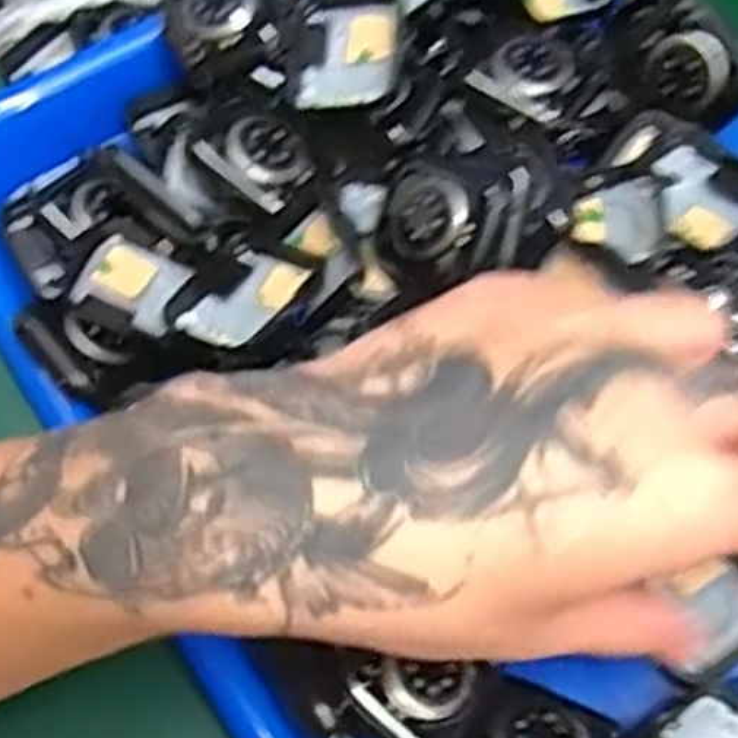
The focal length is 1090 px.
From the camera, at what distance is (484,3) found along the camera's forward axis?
1.250ft

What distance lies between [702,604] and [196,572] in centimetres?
16.7

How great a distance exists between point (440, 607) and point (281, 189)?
0.17 m

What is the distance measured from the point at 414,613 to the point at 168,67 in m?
0.24

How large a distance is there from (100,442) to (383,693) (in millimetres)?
102

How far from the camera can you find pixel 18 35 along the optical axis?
0.40 metres

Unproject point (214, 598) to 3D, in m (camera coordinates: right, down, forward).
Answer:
(-0.030, 0.045, 0.211)

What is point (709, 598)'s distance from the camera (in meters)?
0.31

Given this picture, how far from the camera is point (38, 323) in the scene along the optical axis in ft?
1.04

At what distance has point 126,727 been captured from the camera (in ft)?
0.96

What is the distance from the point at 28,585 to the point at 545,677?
14.8 cm

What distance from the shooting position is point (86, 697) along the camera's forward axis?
29.3 cm

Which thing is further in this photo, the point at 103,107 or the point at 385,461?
the point at 103,107

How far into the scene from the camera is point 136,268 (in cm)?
34.3

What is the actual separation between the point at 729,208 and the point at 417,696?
0.18 m

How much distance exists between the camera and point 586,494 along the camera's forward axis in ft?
0.69

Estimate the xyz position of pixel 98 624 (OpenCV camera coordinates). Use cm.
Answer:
(-5.6, 5.4, 22.5)

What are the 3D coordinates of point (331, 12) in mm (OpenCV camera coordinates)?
(-12, -116, 366)

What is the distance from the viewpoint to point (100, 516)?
0.717ft
